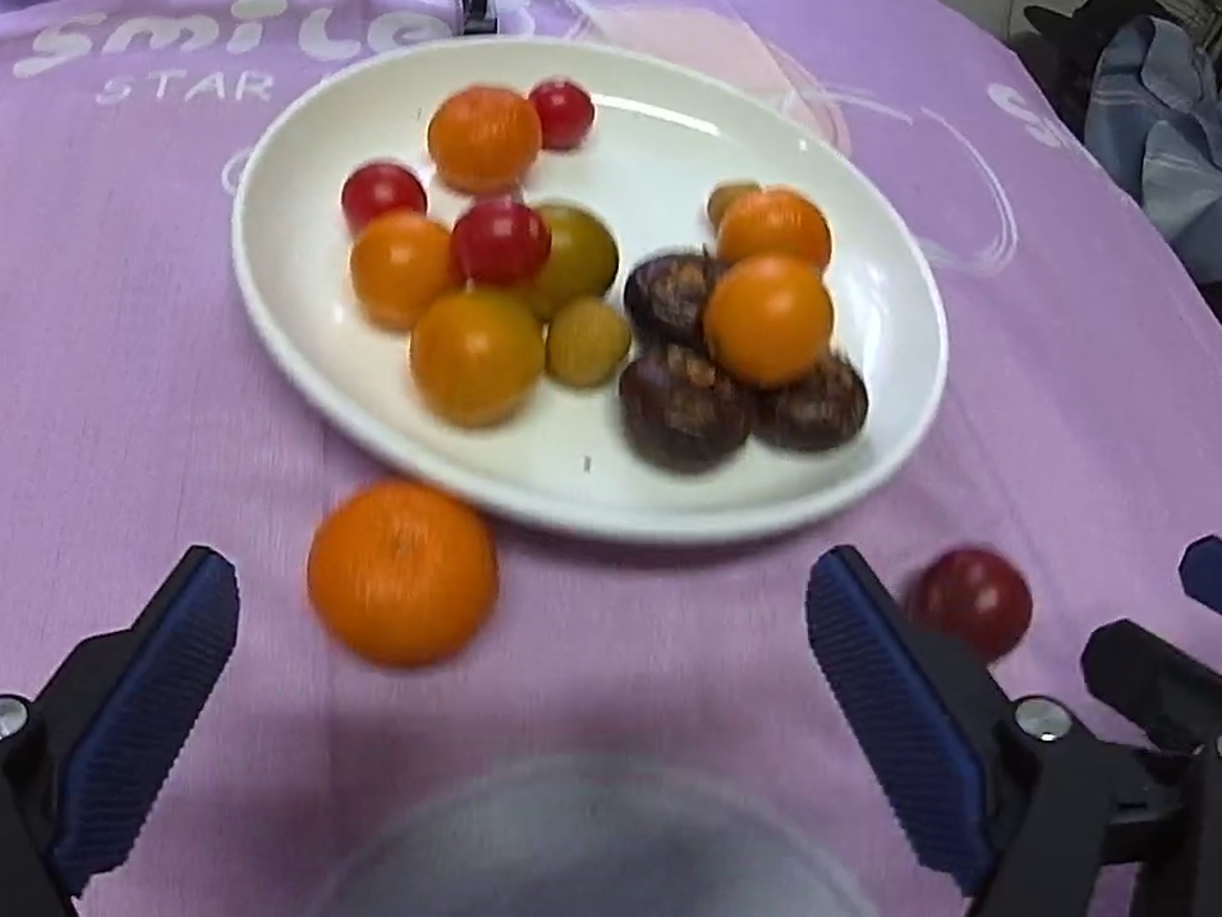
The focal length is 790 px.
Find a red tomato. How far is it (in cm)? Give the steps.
Location: (500, 237)
Endpoints: (453, 248), (549, 234)
Apparent size = sqrt((549 - 453)**2 + (248 - 234)**2) = 97 px
Physical size ~ 2.8 cm
Depth = focal length * physical size / apparent size = 790 * 2.8 / 97 = 22.8 cm
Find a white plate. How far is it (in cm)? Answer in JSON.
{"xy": [676, 132], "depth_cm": 34.8}
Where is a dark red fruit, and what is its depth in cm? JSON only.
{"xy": [968, 594], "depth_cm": 18.8}
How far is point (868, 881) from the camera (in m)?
0.157
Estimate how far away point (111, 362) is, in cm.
23.2
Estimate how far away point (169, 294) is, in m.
0.254
